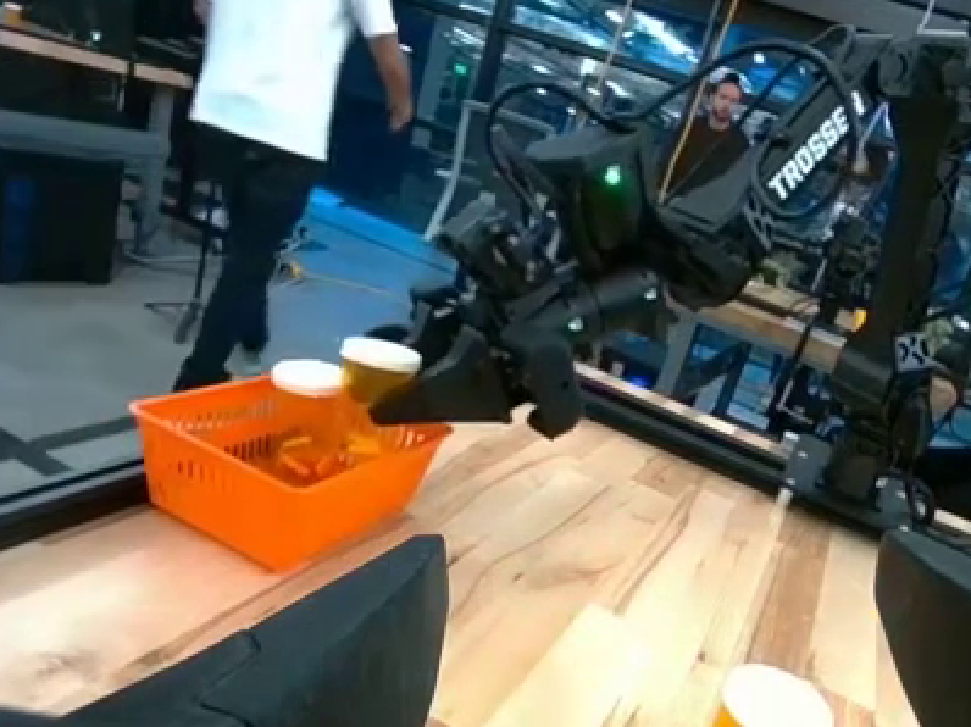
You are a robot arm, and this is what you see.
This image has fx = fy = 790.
Question: Is the basket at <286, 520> further left than the gripper is? Write 1 for yes and 0 for no.
Answer: 1

Question: wrist view, fingers at the white cap at <774, 701>, up or down?
Answer: down

Question: what depth is the white cap at <774, 701> at
No need to be exact.
Answer: 32 cm

Question: What's the approach-axis offset to the basket from the fingertips? No need to be exact.
Answer: 25 cm

